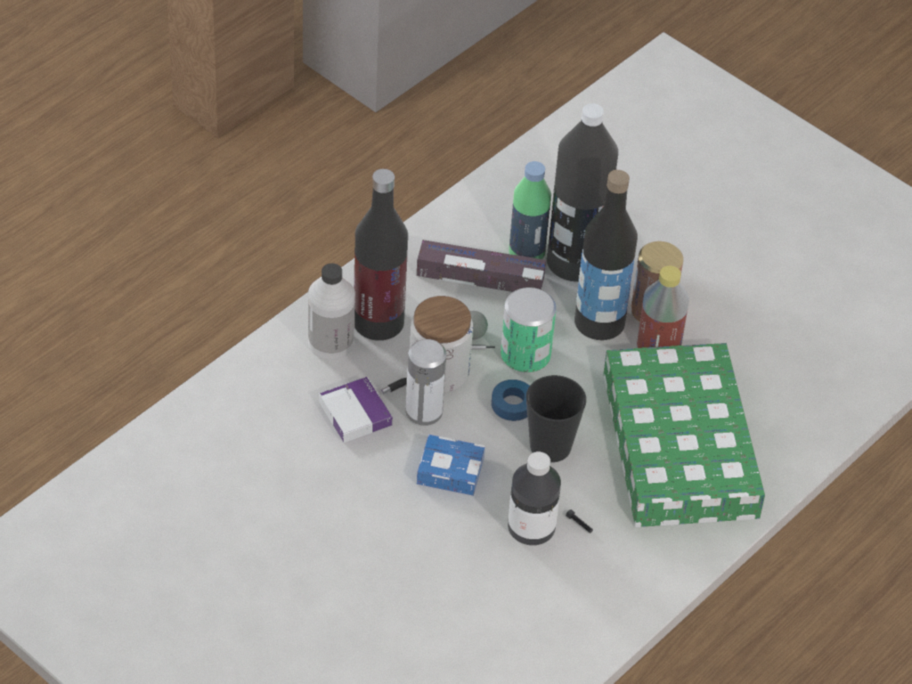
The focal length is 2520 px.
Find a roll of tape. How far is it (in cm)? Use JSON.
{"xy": [506, 407], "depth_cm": 359.4}
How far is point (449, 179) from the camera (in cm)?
505.7
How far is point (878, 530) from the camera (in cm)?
451.7
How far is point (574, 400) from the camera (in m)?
3.533
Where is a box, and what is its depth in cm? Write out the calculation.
Location: (479, 267)
Opposite edges: (418, 257), (543, 278)
Span in pixels = sqrt((543 - 418)^2 + (278 - 257)^2) = 127 px
Real span: about 19.0 cm
Distance = focal length * real span / span in pixels = 2520 * 19.0 / 127 = 377.0 cm
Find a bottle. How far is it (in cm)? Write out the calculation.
Location: (380, 264)
Opposite edges: (354, 254), (407, 255)
Span in pixels = sqrt((407 - 354)^2 + (255 - 254)^2) = 53 px
Real span: about 7.5 cm
Distance = focal length * real span / span in pixels = 2520 * 7.5 / 53 = 356.6 cm
